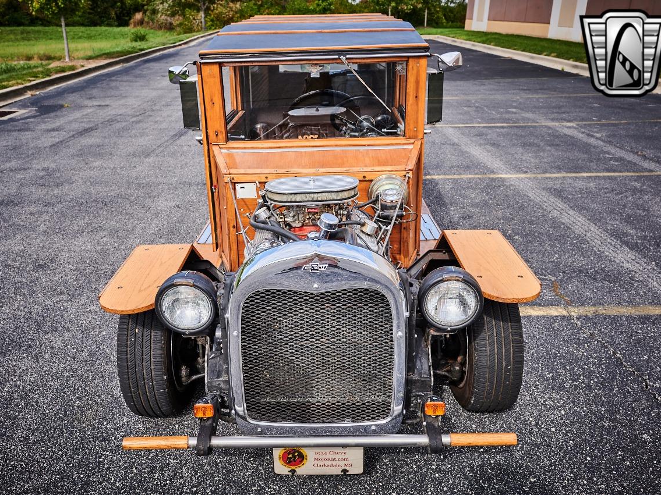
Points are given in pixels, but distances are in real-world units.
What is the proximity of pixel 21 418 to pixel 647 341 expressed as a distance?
412 centimetres

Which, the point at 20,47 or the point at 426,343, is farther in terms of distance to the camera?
the point at 20,47

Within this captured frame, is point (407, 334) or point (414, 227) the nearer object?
point (407, 334)

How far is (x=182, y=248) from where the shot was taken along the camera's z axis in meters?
3.34

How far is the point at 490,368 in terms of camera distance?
287cm

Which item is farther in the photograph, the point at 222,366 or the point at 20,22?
the point at 20,22

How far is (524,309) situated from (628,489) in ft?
5.78

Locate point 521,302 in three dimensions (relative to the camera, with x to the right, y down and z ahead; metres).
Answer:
(0.97, 0.28, 2.77)

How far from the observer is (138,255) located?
3279 mm

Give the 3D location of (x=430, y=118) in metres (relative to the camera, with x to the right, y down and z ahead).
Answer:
(0.67, -0.88, 3.66)

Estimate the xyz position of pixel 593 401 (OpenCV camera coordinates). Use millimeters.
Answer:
(1570, 923, 3260)

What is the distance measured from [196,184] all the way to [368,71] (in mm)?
4168

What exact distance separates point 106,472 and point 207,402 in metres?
0.80

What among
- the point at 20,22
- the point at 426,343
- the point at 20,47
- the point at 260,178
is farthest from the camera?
the point at 20,22

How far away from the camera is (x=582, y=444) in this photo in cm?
295

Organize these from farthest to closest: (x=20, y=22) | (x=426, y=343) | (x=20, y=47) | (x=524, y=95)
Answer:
(x=20, y=22), (x=20, y=47), (x=524, y=95), (x=426, y=343)

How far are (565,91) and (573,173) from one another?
7371mm

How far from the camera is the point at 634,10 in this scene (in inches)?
779

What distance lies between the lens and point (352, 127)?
12.6 ft

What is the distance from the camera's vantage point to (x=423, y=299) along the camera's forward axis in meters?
2.54

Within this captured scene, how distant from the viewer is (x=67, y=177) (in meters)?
7.45

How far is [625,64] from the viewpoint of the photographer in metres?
14.7

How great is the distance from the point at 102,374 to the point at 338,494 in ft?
5.96
